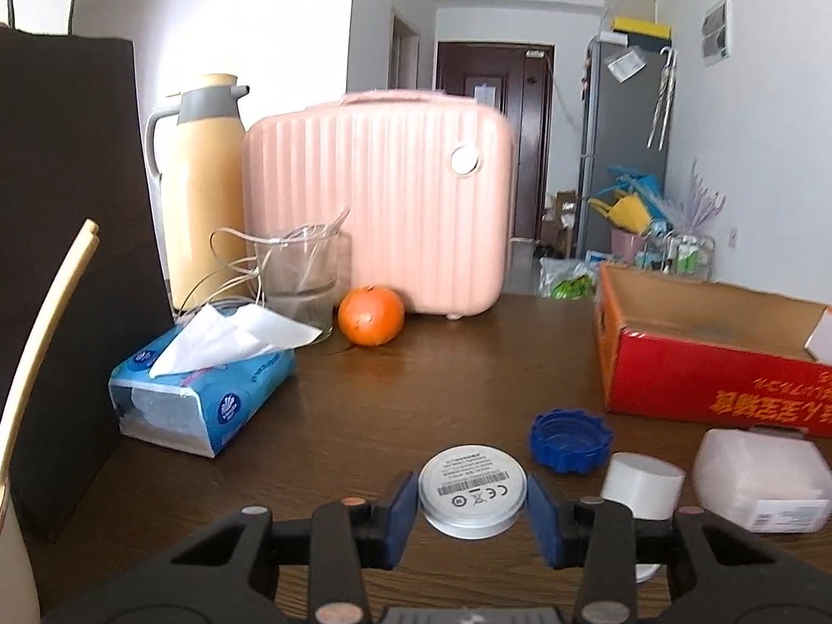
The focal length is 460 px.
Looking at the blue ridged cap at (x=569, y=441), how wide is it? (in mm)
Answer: 52
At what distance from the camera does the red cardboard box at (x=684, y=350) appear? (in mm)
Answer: 305
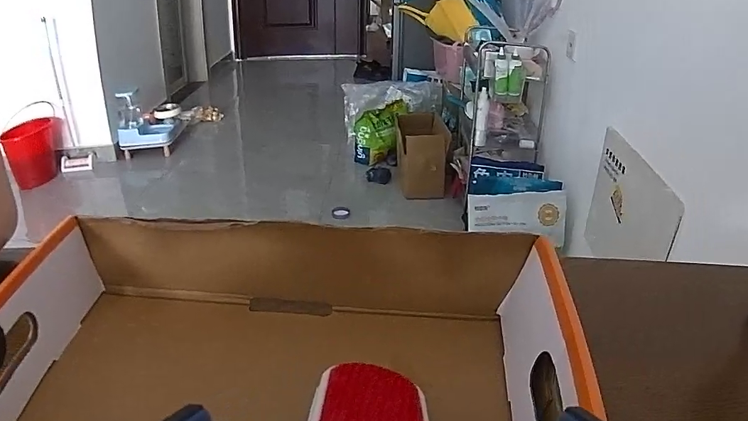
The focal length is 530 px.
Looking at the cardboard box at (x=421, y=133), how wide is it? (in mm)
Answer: 194
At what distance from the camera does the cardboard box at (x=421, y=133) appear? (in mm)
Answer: 2172
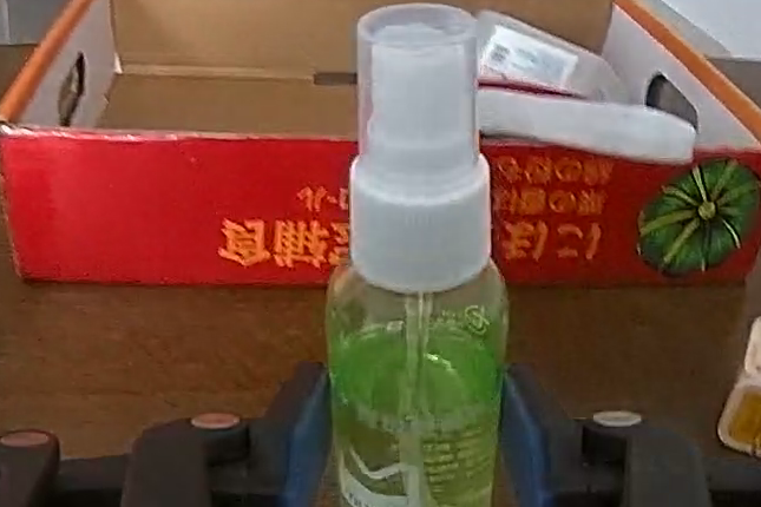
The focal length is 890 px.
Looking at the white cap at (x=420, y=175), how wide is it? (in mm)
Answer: 16
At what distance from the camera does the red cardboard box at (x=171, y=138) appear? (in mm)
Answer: 305
